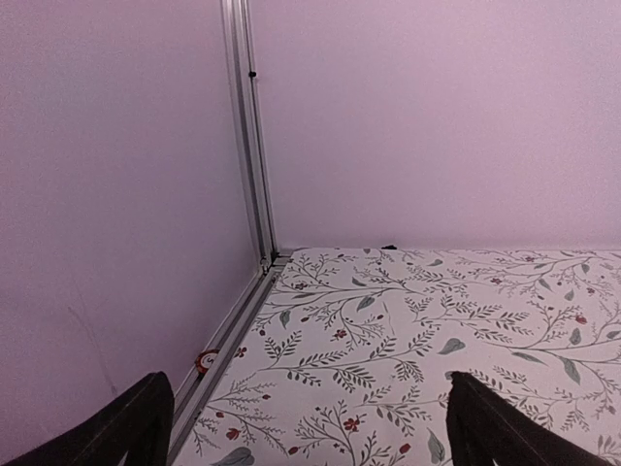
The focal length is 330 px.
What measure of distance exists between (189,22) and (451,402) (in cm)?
42.4

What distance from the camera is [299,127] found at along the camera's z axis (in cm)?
47.8

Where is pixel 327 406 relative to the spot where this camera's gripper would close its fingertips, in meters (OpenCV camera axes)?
(0.016, 0.099, 0.160)

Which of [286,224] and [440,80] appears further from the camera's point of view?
[286,224]

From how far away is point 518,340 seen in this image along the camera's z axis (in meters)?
0.283

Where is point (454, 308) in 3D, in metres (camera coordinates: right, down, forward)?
(0.170, 0.092, 0.351)

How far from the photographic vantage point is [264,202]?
0.525 m

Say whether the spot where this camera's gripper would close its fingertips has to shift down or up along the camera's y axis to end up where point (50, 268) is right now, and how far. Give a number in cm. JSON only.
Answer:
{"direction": "up", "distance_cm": 2.4}

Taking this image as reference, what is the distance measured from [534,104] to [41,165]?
56.4cm

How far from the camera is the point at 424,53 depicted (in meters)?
0.393

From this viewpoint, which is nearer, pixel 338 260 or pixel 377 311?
pixel 377 311

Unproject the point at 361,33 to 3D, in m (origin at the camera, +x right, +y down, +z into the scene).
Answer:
(0.074, -0.270, 0.401)

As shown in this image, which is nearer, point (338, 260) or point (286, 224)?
point (338, 260)

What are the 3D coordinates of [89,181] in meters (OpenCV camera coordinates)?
(-0.169, -0.037, 0.217)

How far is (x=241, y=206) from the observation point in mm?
496

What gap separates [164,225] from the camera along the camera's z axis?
0.314 metres

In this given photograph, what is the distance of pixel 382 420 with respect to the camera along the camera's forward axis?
0.232m

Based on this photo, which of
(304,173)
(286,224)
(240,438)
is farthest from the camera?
(286,224)

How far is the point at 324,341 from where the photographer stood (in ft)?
1.080

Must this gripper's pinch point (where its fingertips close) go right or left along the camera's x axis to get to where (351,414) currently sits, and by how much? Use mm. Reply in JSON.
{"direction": "right", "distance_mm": 36}

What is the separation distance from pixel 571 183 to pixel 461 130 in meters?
0.208

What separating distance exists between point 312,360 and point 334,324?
0.190 ft

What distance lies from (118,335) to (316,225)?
1.166 ft

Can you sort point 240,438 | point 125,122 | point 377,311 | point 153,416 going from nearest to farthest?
point 153,416, point 240,438, point 125,122, point 377,311

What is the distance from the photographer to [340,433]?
22.6cm

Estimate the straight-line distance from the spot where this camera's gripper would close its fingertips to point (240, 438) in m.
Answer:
0.186

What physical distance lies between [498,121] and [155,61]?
443mm
